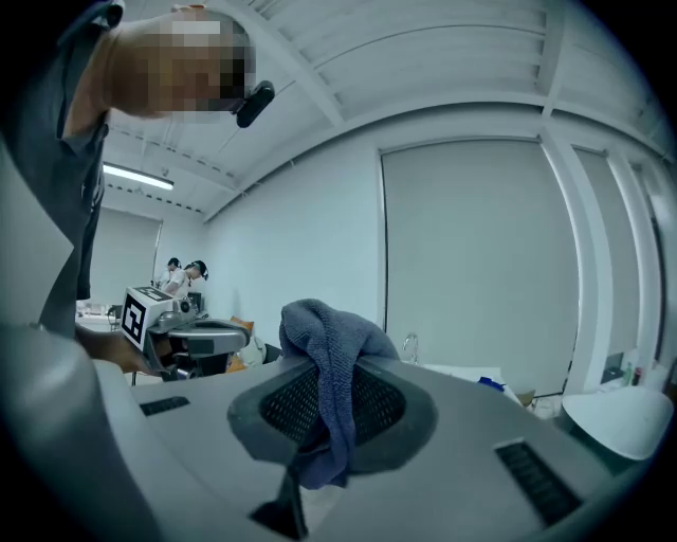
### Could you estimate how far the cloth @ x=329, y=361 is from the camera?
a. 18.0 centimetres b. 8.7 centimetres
b

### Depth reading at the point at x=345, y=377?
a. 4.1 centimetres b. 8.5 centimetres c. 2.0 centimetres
b

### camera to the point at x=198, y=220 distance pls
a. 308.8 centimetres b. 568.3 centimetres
a

